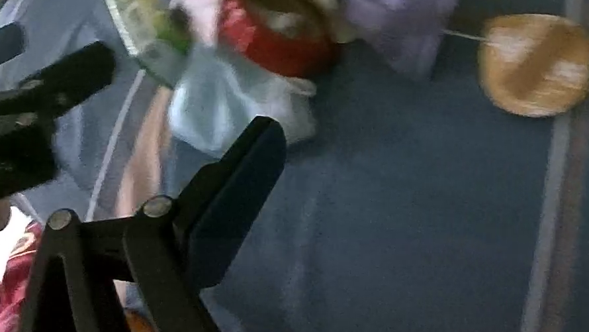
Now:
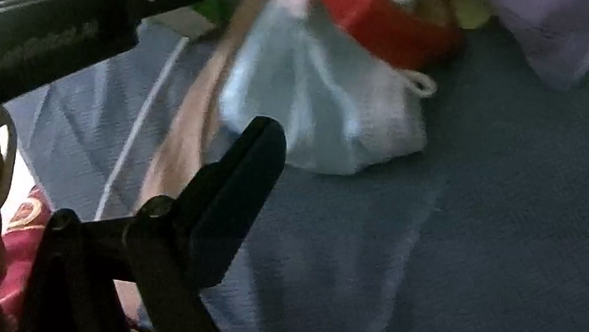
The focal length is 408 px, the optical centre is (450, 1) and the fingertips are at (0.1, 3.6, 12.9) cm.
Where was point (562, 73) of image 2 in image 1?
[410, 67]
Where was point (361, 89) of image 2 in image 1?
[261, 96]
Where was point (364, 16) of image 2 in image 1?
[251, 42]
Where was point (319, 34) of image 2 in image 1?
[229, 58]
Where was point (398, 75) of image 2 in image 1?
[285, 83]
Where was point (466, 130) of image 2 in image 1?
[344, 119]
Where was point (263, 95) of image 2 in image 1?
[197, 108]
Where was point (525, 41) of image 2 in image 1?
[378, 46]
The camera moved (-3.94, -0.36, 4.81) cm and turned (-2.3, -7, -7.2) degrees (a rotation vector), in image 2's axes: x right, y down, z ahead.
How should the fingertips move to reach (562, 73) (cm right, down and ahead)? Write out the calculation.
In image 1: (410, 67)
Lens distortion: small
Without the rotation = (410, 67) rotated by (2.3, 7, 7.2) degrees = (453, 48)
Disparity in x = 453 - 562 = -109 px
Pixels from centre = 453 - 450 = 3 px
Depth = (focal length * move right - pixels from centre * move ahead) / disparity = (408 * (-3.94) - 3 * 4.81) / (-109) = (-1607.52 - 14.43) / (-109) = -1621.95 / (-109) = 14.9 cm
Right of the camera: about 4.3 cm
Down from the camera: about 2.7 cm
Offset = (right, down, depth) - fingertips = (4.3, 2.7, 14.9) - (0.1, 3.6, 12.9) = (4.2, -0.9, 2.0) cm
Between the fingers? no
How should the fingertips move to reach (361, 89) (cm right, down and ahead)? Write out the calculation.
In image 1: (261, 96)
Lens distortion: too large to triangulate
Depth: about 12.8 cm
Right of the camera: about -2.9 cm
Down from the camera: about 2.9 cm
Offset = (right, down, depth) - fingertips = (-2.9, 2.9, 12.8) - (0.1, 3.6, 12.9) = (-3.0, -0.7, -0.1) cm
Between the fingers? maybe
